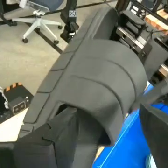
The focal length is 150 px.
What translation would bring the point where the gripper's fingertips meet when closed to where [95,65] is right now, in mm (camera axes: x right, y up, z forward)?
(-12, 33, 13)

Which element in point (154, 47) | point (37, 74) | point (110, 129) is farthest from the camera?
point (37, 74)

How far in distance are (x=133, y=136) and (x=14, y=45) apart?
1.825m

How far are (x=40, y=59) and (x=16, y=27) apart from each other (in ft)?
2.180

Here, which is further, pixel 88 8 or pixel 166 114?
pixel 88 8

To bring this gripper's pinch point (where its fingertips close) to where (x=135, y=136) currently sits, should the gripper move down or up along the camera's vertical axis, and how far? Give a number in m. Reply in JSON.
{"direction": "down", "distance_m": 0.183}

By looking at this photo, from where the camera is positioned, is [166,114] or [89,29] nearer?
[166,114]

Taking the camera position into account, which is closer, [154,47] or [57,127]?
[57,127]

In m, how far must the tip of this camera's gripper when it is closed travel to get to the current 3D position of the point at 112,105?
0.008

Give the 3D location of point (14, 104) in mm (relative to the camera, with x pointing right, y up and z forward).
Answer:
(-222, -66, 510)

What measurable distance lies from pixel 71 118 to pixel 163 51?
0.134 metres

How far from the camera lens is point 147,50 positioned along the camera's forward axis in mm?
169

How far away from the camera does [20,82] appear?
1610 mm

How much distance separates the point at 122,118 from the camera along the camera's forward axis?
0.126 meters

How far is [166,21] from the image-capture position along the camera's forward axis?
4.874 ft

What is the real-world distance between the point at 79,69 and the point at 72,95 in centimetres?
2.3

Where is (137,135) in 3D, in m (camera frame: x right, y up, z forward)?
(0.206, -0.196, 0.566)

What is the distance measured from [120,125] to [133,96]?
0.028 m

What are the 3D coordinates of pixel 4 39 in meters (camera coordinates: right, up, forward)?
(-0.963, 0.538, 1.938)

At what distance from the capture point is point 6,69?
167.3 centimetres

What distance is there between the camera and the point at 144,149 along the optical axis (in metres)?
0.536

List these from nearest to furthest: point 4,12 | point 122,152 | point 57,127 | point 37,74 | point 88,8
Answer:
point 57,127
point 122,152
point 37,74
point 4,12
point 88,8

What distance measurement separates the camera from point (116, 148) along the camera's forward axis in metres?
0.515

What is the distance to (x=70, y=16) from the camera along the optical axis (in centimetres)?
75.5

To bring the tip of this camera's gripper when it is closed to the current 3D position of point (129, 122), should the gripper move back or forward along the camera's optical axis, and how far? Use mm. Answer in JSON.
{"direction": "forward", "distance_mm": 306}

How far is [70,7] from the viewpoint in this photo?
2.451 feet

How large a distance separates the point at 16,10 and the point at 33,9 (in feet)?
2.539
